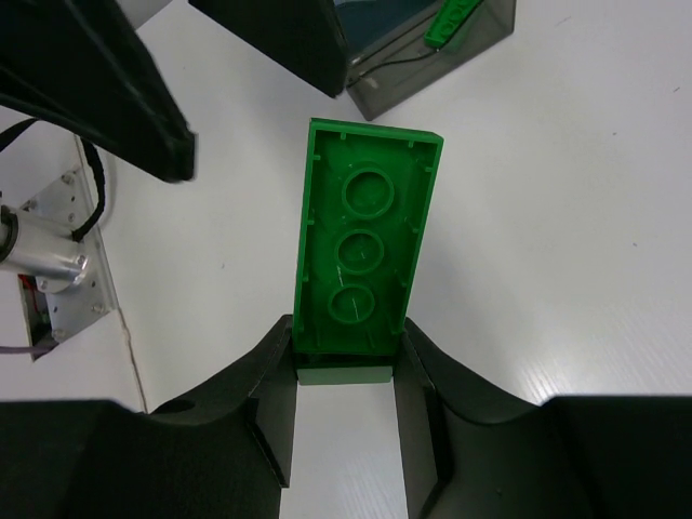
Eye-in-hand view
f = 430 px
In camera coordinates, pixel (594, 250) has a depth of 320 mm.
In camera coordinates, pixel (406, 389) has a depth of 113 mm.
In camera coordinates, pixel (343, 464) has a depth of 347 mm.
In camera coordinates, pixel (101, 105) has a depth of 84 mm.
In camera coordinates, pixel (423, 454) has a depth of 87 mm.
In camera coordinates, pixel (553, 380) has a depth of 310 mm.
